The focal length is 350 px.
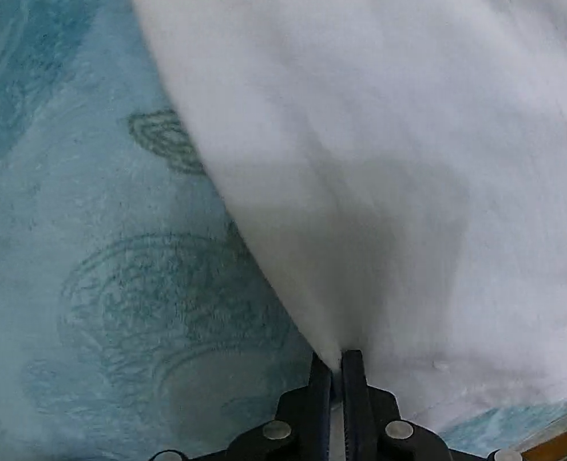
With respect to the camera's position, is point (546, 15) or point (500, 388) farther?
point (500, 388)

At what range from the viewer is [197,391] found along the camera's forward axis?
0.127 metres

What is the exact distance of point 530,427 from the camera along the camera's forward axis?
136mm

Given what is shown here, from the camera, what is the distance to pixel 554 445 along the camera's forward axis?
140 millimetres

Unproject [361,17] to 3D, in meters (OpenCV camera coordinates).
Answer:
(0.025, -0.078, 0.109)

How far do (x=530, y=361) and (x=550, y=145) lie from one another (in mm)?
100

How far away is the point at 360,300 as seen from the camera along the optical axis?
0.132m

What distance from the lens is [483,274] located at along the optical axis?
0.127 m

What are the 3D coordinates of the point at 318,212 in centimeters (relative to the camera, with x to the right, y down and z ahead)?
(1.3, -0.7, 13.0)

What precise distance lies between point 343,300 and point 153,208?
3.07 inches

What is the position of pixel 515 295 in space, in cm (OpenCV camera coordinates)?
(10.0, 2.6, 12.7)

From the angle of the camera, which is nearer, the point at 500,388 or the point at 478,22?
the point at 478,22

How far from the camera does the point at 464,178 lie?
12.2 cm

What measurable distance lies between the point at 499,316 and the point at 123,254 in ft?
0.502

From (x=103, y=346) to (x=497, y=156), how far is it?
0.176 m

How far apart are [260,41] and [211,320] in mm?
102

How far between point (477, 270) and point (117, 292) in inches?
5.59

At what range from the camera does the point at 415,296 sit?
0.131 m

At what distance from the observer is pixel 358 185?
12.6 centimetres

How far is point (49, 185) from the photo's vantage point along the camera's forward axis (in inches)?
4.49

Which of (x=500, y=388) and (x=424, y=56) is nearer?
(x=424, y=56)
